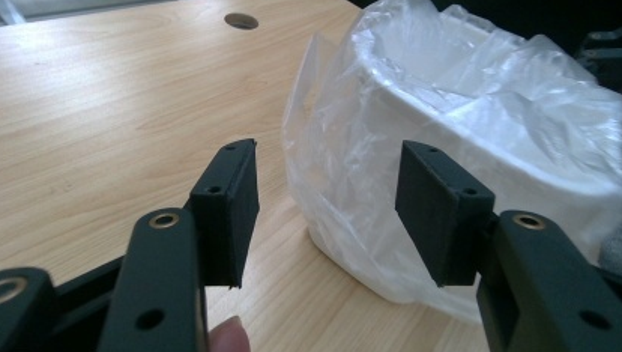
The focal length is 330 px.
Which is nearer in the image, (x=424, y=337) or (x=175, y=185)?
(x=424, y=337)

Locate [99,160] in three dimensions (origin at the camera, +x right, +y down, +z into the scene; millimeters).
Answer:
(-173, -13, 264)

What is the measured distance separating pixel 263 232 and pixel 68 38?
31.8 centimetres

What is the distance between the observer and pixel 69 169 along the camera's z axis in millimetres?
252

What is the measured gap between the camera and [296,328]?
8.50 inches

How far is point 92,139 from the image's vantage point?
27.5cm

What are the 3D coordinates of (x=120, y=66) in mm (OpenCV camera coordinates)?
(-203, -116, 344)

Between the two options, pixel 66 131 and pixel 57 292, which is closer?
pixel 57 292

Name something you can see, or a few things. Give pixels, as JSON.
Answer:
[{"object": "bagged bin", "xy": [472, 124]}]

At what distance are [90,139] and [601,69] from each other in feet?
1.31

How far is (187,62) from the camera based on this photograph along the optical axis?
1.231 feet

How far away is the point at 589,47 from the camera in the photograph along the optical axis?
23.4cm

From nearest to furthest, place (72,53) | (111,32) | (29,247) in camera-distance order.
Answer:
(29,247) → (72,53) → (111,32)

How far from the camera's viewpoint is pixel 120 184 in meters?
0.25

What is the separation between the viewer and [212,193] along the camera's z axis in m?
0.08

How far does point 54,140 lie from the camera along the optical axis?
0.27 metres

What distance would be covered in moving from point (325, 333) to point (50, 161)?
246mm

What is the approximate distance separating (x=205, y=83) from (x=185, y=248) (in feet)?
1.07
